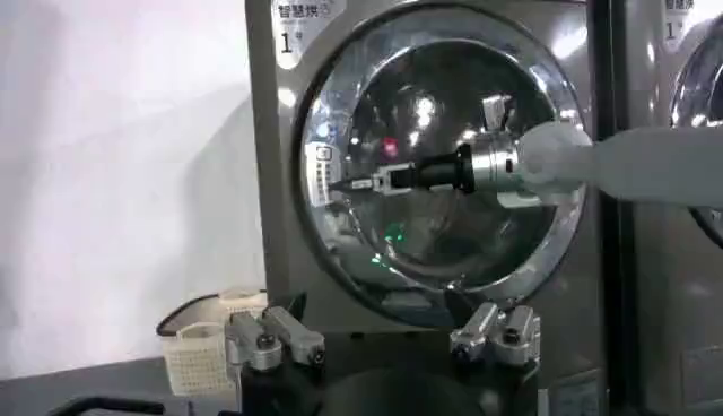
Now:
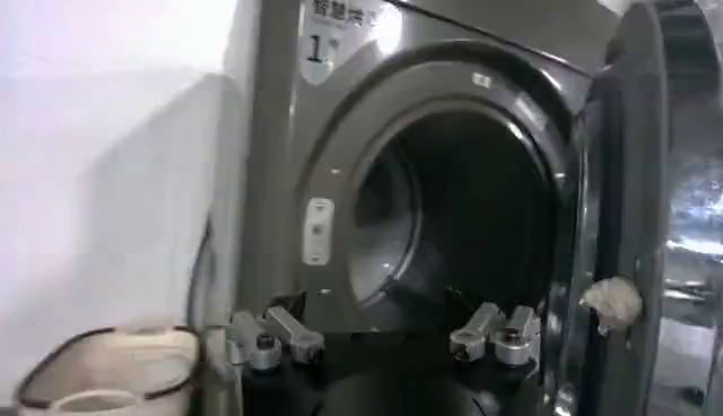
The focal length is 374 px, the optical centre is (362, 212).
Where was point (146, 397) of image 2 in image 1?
hidden
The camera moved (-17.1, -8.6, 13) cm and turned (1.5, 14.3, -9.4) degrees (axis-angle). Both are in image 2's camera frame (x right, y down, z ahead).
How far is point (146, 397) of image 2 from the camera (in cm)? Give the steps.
Match in image 1: hidden, so can't triangulate
Depth: about 58.8 cm
